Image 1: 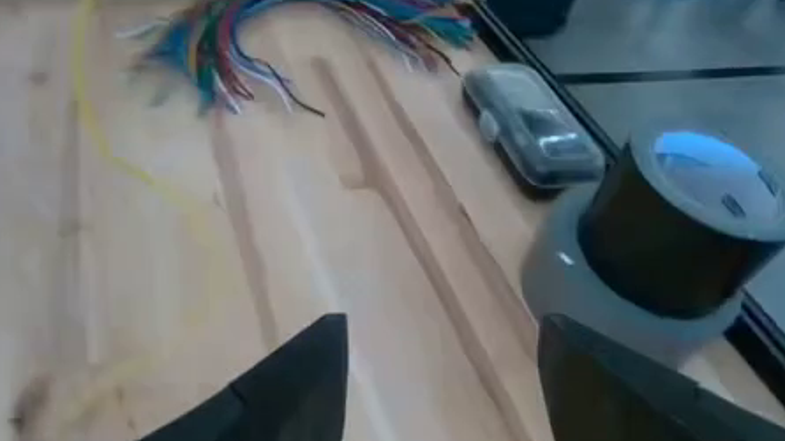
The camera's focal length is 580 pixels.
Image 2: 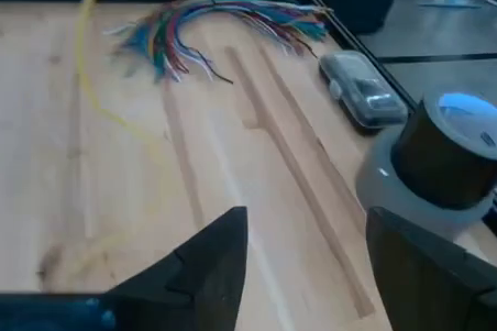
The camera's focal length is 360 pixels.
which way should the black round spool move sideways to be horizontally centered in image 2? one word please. Left
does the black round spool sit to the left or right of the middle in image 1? Right
